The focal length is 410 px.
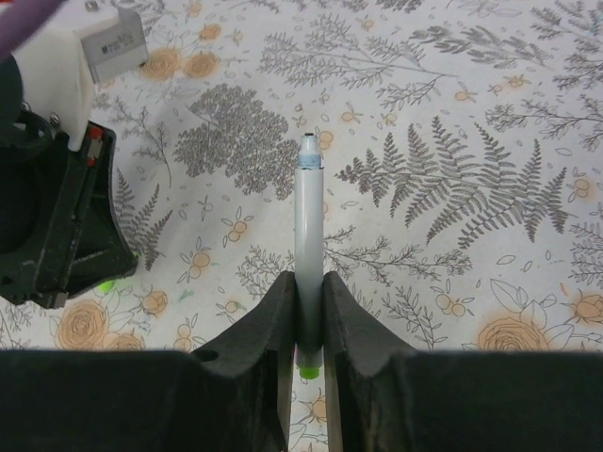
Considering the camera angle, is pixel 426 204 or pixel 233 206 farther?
pixel 233 206

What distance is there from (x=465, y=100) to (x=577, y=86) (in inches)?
3.16

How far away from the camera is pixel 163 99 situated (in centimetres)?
35.9

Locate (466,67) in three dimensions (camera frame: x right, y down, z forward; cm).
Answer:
(13.1, -12.5, 31.8)

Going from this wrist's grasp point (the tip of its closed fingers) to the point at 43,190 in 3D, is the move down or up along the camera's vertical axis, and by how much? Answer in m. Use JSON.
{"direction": "up", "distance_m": 0.037}

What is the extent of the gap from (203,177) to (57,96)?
139 mm

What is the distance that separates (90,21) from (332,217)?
0.18 meters

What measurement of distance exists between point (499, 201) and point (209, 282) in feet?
0.69

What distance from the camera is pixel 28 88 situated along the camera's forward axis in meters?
0.19

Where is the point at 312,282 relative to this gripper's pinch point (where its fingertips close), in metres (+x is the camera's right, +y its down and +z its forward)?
(0.001, -0.002, -0.022)

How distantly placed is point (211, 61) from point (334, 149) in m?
0.15

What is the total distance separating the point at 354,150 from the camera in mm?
308

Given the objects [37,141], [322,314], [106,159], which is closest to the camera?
[322,314]

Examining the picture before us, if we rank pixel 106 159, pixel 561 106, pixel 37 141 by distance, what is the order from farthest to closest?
pixel 561 106 > pixel 106 159 > pixel 37 141

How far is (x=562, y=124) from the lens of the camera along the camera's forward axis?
0.940 feet

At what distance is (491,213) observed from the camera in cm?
27.2

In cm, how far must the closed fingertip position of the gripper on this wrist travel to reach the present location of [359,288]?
12.8

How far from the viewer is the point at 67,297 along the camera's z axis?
0.23 m

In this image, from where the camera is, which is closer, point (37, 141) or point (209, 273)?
point (37, 141)

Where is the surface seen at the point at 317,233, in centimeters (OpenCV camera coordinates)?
(0.5, 0.2, 12.5)

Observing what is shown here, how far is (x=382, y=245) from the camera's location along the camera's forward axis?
0.28 meters

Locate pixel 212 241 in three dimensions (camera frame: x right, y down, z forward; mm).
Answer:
(-65, 11, 301)

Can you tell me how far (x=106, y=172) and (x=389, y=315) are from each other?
0.613ft

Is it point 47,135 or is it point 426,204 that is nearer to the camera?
point 47,135

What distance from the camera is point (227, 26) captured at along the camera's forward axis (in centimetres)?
37.9

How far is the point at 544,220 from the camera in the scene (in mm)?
264

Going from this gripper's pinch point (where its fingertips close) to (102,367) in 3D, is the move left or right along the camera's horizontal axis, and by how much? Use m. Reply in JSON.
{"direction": "left", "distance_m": 0.019}
